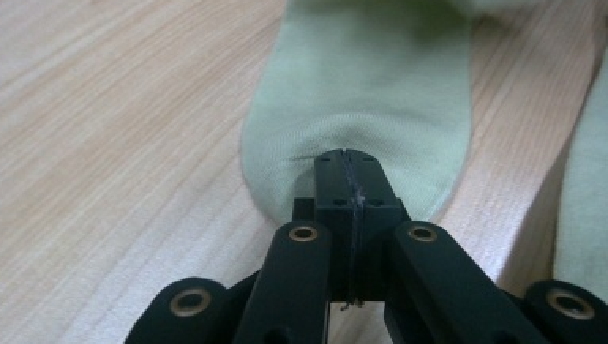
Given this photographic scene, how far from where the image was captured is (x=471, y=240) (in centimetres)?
10.6

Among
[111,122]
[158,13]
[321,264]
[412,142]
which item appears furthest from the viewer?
[158,13]

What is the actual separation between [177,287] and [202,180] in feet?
0.20

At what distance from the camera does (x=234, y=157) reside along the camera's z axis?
0.12m

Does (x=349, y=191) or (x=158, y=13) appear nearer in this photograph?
(x=349, y=191)

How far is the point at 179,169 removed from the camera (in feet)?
0.40

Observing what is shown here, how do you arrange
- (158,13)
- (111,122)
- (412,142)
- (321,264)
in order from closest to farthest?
1. (321,264)
2. (412,142)
3. (111,122)
4. (158,13)

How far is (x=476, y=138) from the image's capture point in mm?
122

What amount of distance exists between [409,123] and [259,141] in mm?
49

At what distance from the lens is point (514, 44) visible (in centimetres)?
13.9

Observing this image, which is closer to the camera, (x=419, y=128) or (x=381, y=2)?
(x=419, y=128)

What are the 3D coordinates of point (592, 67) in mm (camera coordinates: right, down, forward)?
(115, -42, 133)

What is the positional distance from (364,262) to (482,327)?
0.103ft

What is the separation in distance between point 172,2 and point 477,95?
0.14m

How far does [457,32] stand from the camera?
143mm

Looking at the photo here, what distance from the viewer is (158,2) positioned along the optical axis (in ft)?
0.52

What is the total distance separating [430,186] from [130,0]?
0.516ft

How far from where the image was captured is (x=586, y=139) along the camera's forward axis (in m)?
0.12

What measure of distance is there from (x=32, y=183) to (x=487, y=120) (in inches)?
6.46

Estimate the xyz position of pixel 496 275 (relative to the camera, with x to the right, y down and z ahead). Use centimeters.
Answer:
(5.8, 3.1, 10.1)

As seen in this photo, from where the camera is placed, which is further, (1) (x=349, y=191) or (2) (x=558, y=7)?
(2) (x=558, y=7)

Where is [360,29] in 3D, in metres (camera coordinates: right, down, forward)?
(0.024, -0.061, 0.145)

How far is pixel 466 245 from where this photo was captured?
0.346 ft
